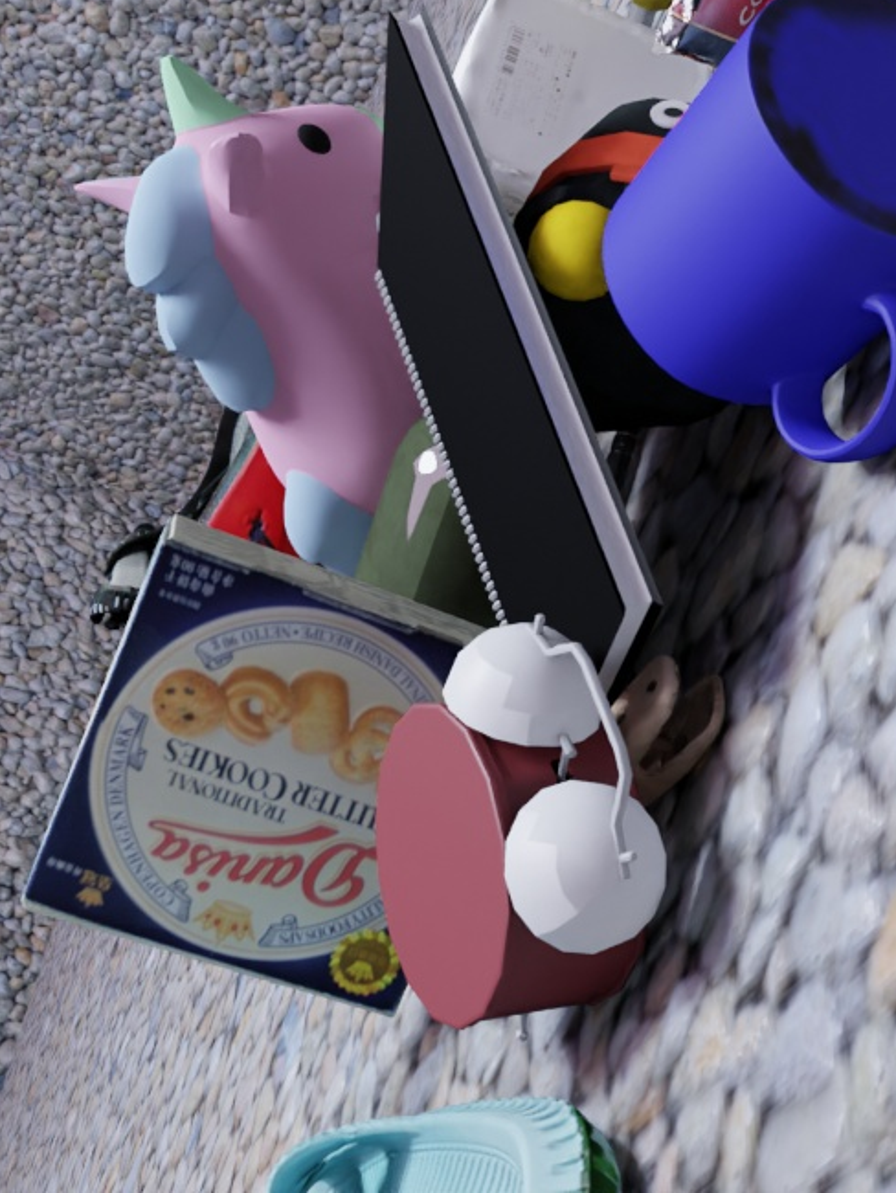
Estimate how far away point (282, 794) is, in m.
0.59
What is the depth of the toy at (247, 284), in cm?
70.7
